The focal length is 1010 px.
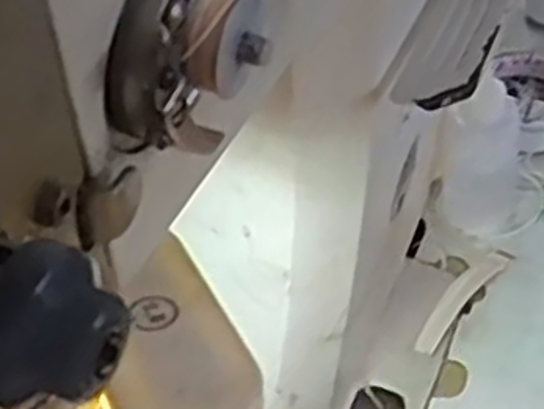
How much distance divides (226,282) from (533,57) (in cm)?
36.9

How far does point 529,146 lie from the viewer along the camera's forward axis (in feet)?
2.172

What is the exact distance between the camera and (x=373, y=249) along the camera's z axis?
23.43 inches

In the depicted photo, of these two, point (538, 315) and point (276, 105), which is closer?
point (276, 105)

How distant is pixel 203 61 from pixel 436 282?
1.432ft

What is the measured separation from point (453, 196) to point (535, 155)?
0.081 meters

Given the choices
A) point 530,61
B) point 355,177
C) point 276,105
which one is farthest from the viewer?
point 530,61

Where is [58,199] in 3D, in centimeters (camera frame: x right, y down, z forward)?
(-3.4, -0.1, 16.3)

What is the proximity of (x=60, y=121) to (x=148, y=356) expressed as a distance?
0.265 feet

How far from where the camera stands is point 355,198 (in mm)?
412

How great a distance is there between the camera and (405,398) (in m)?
0.545

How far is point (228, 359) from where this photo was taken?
227mm

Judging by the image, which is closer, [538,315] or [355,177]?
[355,177]

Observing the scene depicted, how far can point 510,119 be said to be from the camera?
58.2cm

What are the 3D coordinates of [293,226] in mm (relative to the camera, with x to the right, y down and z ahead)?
(9, 9, 404)

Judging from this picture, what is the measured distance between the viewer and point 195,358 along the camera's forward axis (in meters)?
0.226

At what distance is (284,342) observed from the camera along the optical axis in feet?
1.483

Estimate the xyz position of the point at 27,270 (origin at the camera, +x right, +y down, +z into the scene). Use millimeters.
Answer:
(-32, 9, 132)

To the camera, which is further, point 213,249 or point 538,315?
point 538,315

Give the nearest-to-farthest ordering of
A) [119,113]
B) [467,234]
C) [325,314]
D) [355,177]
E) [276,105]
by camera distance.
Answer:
[119,113] → [276,105] → [355,177] → [325,314] → [467,234]

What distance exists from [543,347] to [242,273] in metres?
0.207

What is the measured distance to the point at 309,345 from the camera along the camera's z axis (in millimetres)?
463
